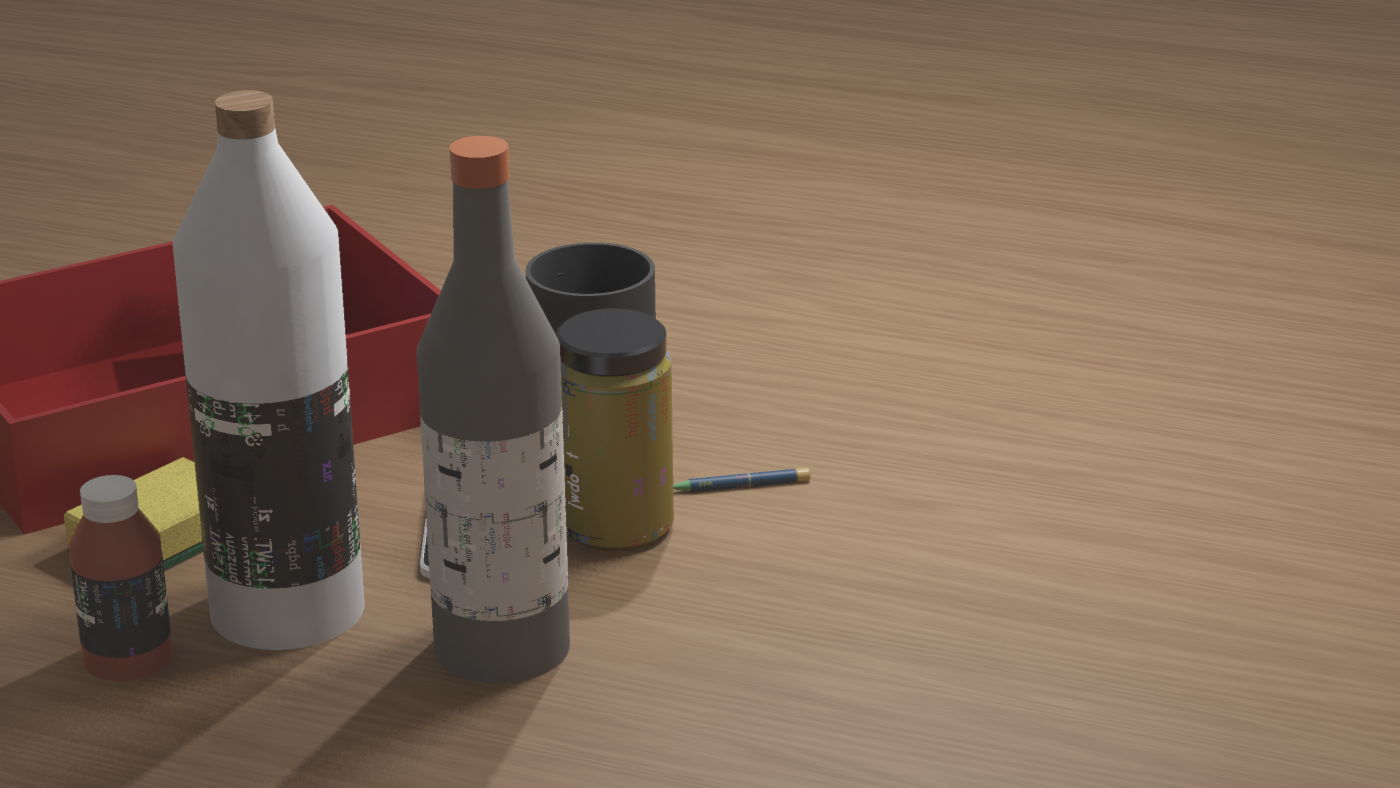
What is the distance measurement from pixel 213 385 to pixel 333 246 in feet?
0.325

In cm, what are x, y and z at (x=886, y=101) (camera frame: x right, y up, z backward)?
(15.3, 24.0, -234.9)

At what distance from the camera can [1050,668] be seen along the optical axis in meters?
1.576

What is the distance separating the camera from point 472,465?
4.944ft

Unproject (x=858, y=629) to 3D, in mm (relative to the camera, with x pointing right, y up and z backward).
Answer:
(90, -133, -1615)

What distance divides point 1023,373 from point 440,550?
51.3 cm

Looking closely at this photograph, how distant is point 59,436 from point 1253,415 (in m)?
0.753

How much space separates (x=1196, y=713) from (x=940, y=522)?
24.3cm

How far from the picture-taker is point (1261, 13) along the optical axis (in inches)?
99.73

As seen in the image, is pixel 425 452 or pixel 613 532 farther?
pixel 613 532

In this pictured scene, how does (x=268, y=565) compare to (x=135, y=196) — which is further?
(x=135, y=196)

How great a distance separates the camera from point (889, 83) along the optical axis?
93.93 inches

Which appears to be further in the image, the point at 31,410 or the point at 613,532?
the point at 31,410

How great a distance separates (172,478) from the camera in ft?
5.643

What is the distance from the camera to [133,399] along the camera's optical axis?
1722mm

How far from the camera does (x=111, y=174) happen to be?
222.3 centimetres

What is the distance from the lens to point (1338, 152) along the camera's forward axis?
88.27 inches
